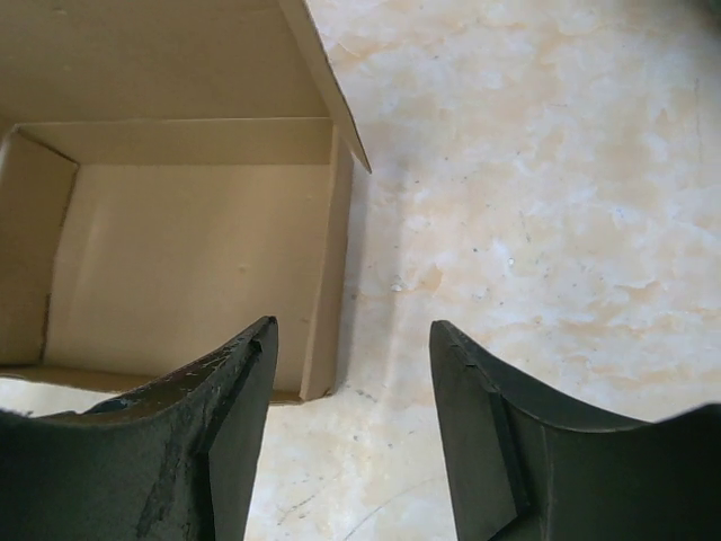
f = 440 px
Input: The box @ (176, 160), relative to the gripper: left side or right side?
Output: left
Input: Along the approach direction, how far must the gripper still advance to reach the box in cm?
Output: 22.9
